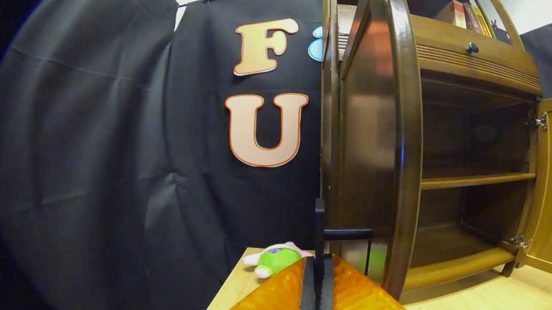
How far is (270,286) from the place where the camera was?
98mm

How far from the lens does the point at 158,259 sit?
68.2cm

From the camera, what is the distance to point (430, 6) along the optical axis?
1.893 ft

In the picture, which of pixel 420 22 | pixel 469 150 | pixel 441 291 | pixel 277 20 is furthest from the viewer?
pixel 277 20

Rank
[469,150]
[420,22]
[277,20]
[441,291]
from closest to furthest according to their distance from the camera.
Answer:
[420,22], [441,291], [469,150], [277,20]

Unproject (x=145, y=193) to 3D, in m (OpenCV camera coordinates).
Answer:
(-0.466, 0.150, 0.697)

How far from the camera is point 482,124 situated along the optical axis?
0.526 metres

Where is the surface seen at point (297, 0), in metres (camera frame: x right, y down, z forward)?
(0.061, -0.864, 0.877)

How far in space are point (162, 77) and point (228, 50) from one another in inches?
12.34

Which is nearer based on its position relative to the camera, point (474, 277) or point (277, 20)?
point (474, 277)

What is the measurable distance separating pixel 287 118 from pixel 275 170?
0.234 metres

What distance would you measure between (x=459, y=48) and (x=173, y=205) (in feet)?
3.338

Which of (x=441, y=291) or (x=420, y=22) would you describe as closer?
(x=420, y=22)

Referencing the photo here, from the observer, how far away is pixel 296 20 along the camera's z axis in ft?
2.816

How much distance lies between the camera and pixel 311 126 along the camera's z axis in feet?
2.793

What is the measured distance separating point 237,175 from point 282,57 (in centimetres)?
57.8

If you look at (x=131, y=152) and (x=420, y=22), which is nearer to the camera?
(x=420, y=22)

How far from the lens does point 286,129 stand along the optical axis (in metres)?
0.866

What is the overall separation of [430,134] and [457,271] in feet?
1.663

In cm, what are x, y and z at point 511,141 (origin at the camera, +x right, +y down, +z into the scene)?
(66.0, -4.6, 38.5)

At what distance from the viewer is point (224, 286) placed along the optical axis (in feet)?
1.812

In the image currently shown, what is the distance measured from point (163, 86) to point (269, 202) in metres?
0.691

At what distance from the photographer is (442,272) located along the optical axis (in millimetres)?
375
